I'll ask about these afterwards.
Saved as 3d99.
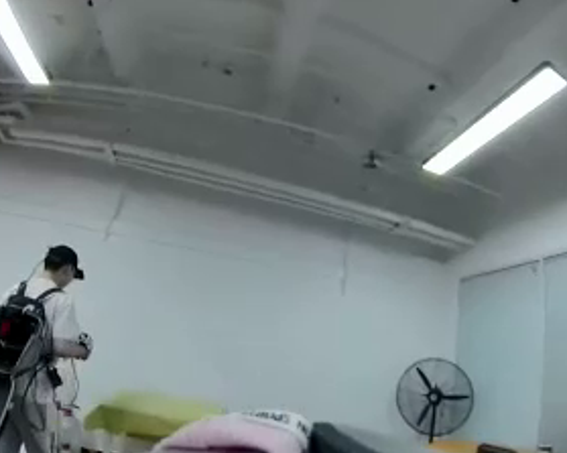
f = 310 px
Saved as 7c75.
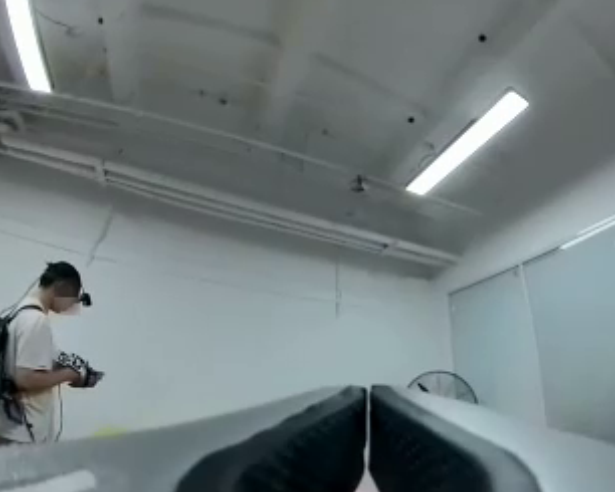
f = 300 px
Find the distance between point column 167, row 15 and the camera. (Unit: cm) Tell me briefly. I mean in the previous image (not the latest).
Point column 167, row 15 sits about 248 cm away.

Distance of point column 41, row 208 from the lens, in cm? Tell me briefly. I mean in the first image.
Estimated at 293 cm.

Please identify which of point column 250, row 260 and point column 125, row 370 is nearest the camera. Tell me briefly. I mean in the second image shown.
Point column 125, row 370 is closer to the camera.

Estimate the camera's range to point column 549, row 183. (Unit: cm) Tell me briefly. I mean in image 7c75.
About 239 cm.

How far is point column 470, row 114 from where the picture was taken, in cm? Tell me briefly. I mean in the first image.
Looks like 277 cm.

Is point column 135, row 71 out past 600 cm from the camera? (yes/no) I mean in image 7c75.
No

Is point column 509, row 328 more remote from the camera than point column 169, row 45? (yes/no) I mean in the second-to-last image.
No

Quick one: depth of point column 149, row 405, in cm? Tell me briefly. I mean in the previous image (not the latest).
205 cm, roughly.

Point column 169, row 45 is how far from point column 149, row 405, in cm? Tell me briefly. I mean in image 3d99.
Roughly 328 cm.

